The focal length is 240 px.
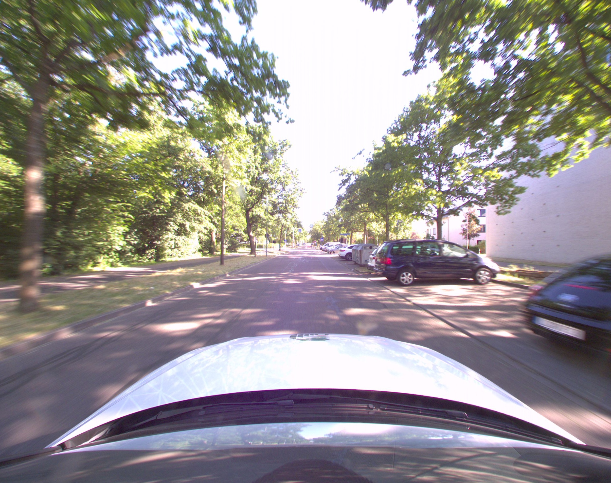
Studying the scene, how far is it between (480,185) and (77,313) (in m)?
18.6

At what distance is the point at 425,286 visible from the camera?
8.69 m

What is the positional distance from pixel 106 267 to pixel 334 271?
1493 cm

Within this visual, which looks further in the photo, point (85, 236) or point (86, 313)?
point (85, 236)

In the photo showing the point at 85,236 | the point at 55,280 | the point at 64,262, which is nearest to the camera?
the point at 55,280

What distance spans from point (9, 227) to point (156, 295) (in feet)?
37.3

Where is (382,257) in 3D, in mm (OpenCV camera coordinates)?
(3007, 633, 9284)

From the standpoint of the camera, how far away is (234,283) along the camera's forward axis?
398 inches

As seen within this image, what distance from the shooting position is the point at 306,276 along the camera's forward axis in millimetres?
11515

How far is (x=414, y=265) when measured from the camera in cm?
892

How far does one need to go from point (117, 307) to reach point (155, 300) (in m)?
1.23

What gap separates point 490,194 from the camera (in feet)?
44.8

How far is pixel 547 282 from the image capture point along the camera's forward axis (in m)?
3.43

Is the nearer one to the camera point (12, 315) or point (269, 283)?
point (12, 315)

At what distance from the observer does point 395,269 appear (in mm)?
8962

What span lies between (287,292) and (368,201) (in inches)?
404

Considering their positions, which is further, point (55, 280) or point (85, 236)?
point (85, 236)

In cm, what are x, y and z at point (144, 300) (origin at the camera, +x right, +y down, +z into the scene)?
(-463, 168, 688)

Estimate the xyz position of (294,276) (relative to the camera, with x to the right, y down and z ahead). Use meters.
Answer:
(-0.51, 1.67, 11.54)

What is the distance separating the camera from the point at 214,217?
2848 cm

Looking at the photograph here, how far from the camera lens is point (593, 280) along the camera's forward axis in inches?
117

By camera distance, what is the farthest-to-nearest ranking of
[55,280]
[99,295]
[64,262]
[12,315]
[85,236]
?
[85,236] → [64,262] → [55,280] → [99,295] → [12,315]

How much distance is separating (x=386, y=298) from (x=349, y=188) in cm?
906
